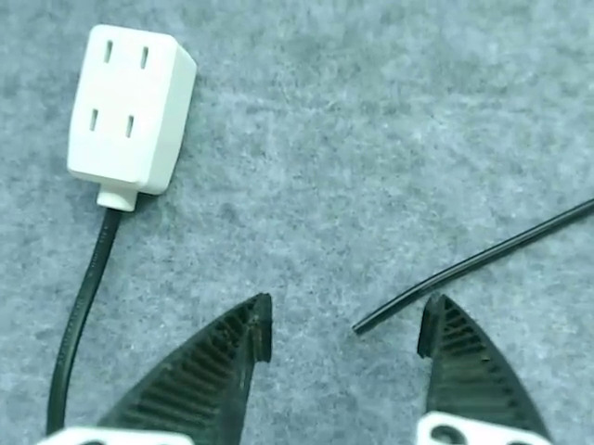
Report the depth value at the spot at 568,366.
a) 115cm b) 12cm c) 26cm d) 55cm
b
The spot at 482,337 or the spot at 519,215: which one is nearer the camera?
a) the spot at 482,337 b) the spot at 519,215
a
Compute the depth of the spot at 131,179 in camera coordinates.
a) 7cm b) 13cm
b
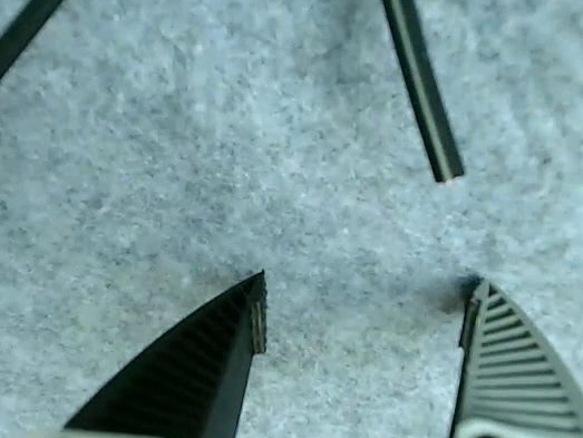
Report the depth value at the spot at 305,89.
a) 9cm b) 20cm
a
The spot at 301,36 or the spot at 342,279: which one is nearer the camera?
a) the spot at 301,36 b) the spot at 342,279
a
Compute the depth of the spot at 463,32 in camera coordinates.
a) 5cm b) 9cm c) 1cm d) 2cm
b
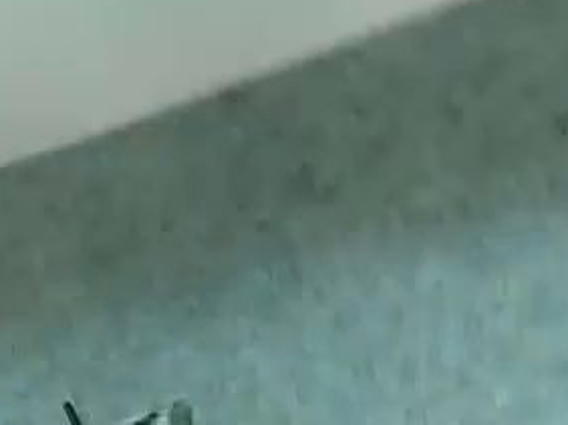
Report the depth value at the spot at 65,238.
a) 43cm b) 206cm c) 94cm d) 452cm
a
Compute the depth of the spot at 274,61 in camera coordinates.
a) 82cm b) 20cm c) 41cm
c
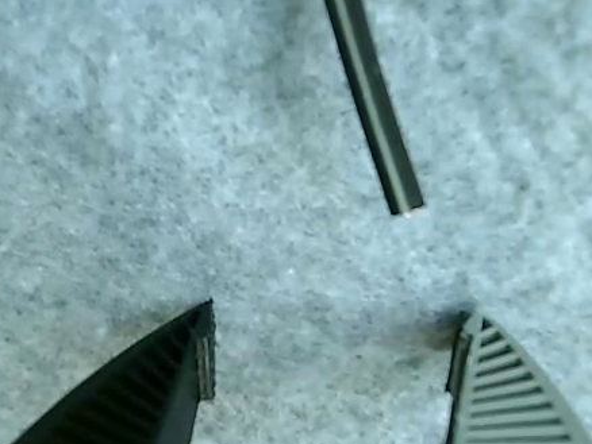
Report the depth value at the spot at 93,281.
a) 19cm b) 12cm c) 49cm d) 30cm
b
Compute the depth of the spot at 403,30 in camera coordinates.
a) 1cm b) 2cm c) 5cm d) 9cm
d
